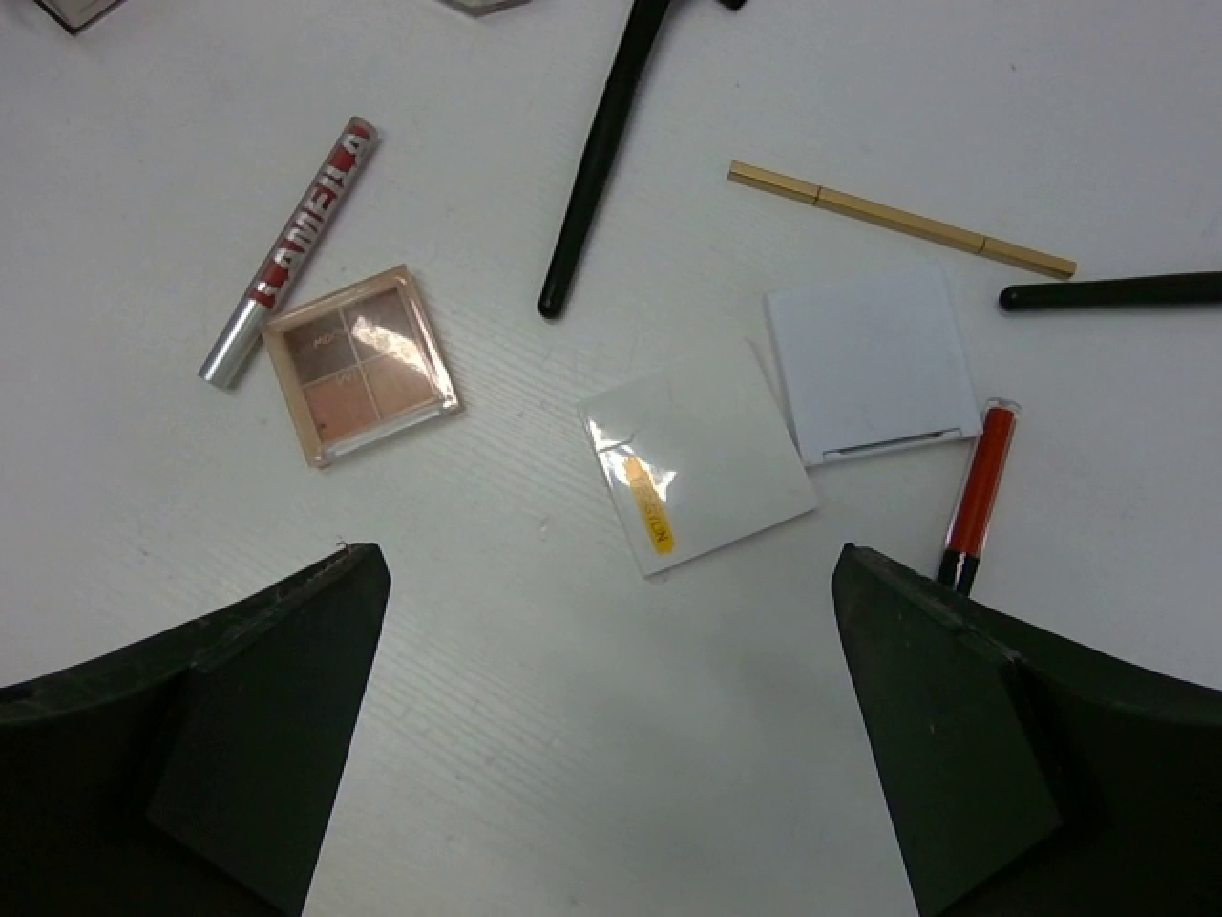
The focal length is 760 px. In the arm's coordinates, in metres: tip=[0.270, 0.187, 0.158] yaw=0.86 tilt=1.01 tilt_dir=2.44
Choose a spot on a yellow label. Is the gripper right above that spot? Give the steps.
Yellow label: pixel (652, 507)
Spot straight below the gripper: (619, 565)
Offset right in the picture ≈ 0.013 m
Offset up in the picture ≈ 0.023 m
Picture right, in the arm's axes = (cos(yaw), sin(yaw)) = (cos(0.86), sin(0.86)) = (0.652, 0.758)
Picture up, in the arm's axes = (-sin(yaw), cos(yaw)) = (-0.758, 0.652)
Move = offset right × picture right + offset up × picture up = 0.013 × (0.652, 0.758) + 0.023 × (-0.758, 0.652) = (-0.009, 0.025) m
Target = tip + move = (0.270, 0.187) + (-0.009, 0.025) = (0.261, 0.212) m
Distance to move = √((-0.009)² + 0.025²) = 0.027 m
Lined up (within 0.02 m)? 0.027 ≥ 0.02, so no
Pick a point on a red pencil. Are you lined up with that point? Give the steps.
Red pencil: pixel (976, 493)
Spot straight below the gripper: (619, 565)
Offset right in the picture ≈ 0.142 m
Offset up in the picture ≈ 0.027 m
Picture right, in the arm's axes = (cos(yaw), sin(yaw)) = (cos(0.86), sin(0.86)) = (0.652, 0.758)
Picture up, in the arm's axes = (-sin(yaw), cos(yaw)) = (-0.758, 0.652)
Move = offset right × picture right + offset up × picture up = 0.142 × (0.652, 0.758) + 0.027 × (-0.758, 0.652) = (0.072, 0.125) m
Target = tip + move = (0.270, 0.187) + (0.072, 0.125) = (0.342, 0.312) m
Distance to move = √(0.072² + 0.125²) = 0.144 m
Lined up (within 0.02 m)? 0.144 ≥ 0.02, so no
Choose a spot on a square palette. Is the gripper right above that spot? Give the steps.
Square palette: pixel (359, 363)
Spot straight below the gripper: (619, 565)
Offset right in the picture ≈ -0.109 m
Offset up in the picture ≈ 0.085 m
Picture right, in the arm's axes = (cos(yaw), sin(yaw)) = (cos(0.86), sin(0.86)) = (0.652, 0.758)
Picture up, in the arm's axes = (-sin(yaw), cos(yaw)) = (-0.758, 0.652)
Move = offset right × picture right + offset up × picture up = -0.109 × (0.652, 0.758) + 0.085 × (-0.758, 0.652) = (-0.135, -0.027) m
Target = tip + move = (0.270, 0.187) + (-0.135, -0.027) = (0.135, 0.160) m
Distance to move = √((-0.135)² + (-0.027)²) = 0.138 m
Lined up (within 0.02 m)? 0.138 ≥ 0.02, so no
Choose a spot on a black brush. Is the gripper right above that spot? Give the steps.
Black brush: pixel (602, 153)
Spot straight below the gripper: (619, 565)
Offset right in the picture ≈ -0.006 m
Offset up in the picture ≈ 0.174 m
Picture right, in the arm's axes = (cos(yaw), sin(yaw)) = (cos(0.86), sin(0.86)) = (0.652, 0.758)
Picture up, in the arm's axes = (-sin(yaw), cos(yaw)) = (-0.758, 0.652)
Move = offset right × picture right + offset up × picture up = -0.006 × (0.652, 0.758) + 0.174 × (-0.758, 0.652) = (-0.136, 0.109) m
Target = tip + move = (0.270, 0.187) + (-0.136, 0.109) = (0.134, 0.296) m
Distance to move = √((-0.136)² + 0.109²) = 0.174 m
Lined up (within 0.02 m)? 0.174 ≥ 0.02, so no
